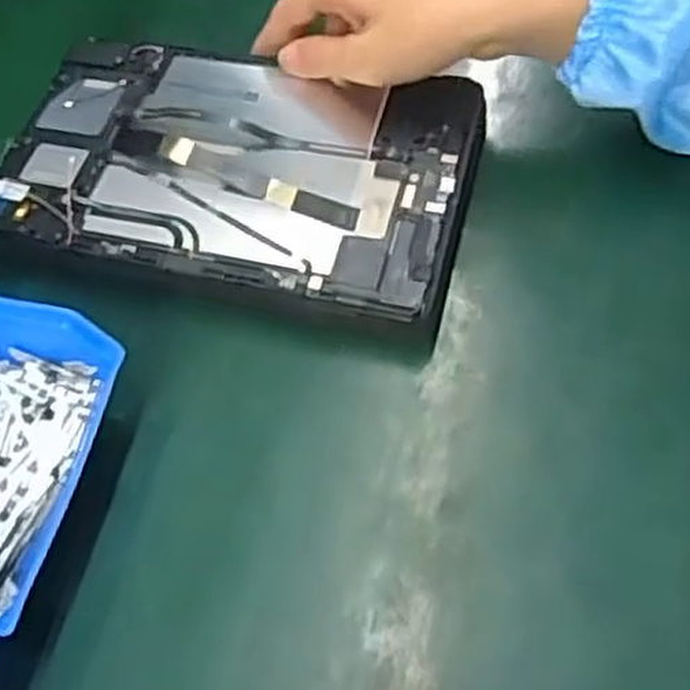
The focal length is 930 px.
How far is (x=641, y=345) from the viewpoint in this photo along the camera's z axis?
43.6 cm

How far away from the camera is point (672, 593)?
38.1 centimetres

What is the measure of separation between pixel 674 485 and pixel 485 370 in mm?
86

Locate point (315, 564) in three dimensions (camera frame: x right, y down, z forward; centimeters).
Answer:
(-1.4, 8.5, 39.7)

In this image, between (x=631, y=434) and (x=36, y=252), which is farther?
(x=36, y=252)

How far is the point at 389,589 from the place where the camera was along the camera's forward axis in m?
0.388

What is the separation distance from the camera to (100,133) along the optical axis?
490mm

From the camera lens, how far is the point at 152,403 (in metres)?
0.435

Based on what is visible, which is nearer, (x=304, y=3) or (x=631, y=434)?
(x=631, y=434)

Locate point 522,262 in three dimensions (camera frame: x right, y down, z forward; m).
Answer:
(0.084, -0.043, 0.463)

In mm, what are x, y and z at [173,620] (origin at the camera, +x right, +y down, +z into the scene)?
(-71, 107, 393)

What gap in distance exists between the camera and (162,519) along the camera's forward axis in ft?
1.354

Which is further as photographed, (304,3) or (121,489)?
(304,3)

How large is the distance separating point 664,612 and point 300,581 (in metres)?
0.134

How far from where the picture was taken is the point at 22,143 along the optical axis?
49.1cm

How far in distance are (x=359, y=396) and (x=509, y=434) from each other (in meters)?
0.065

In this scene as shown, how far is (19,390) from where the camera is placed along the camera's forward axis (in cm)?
41.1

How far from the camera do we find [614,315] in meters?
0.447

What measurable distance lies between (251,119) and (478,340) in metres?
0.168

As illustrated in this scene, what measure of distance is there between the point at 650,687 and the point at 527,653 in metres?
0.041

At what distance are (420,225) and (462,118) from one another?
0.071m
